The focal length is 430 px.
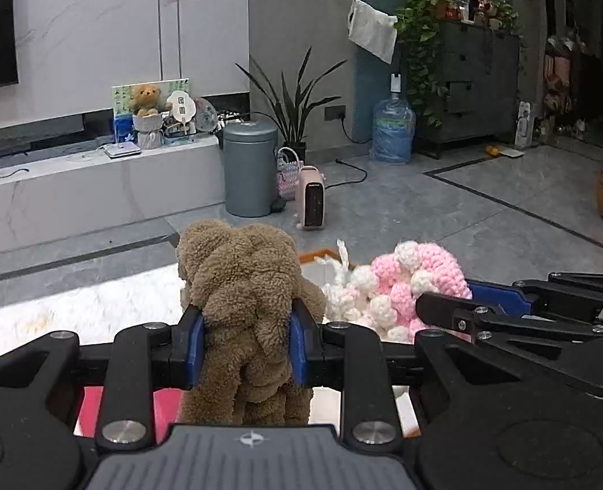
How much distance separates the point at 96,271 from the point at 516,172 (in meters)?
2.533

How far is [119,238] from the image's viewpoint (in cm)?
163.1

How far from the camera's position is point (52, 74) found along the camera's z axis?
1.494 meters

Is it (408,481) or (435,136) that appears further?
(435,136)

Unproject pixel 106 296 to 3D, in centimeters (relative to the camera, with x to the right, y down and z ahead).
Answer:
(-29.8, 8.4, 60.6)

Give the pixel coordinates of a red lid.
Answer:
[167, 411]

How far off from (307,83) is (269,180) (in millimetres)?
770

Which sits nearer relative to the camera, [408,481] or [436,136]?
[408,481]

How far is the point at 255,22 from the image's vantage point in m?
1.972

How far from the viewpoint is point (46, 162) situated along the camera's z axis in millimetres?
1568

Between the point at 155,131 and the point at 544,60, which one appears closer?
the point at 155,131

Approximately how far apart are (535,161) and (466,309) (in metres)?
3.224

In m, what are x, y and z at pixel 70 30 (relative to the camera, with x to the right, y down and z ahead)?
(-0.973, -0.908, 1.461)

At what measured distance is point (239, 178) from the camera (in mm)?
1798

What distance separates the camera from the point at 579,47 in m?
3.906

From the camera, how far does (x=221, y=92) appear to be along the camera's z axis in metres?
2.023

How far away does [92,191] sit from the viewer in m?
1.593

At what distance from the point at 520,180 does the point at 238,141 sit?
180.0 cm

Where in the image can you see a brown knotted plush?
(244,281)
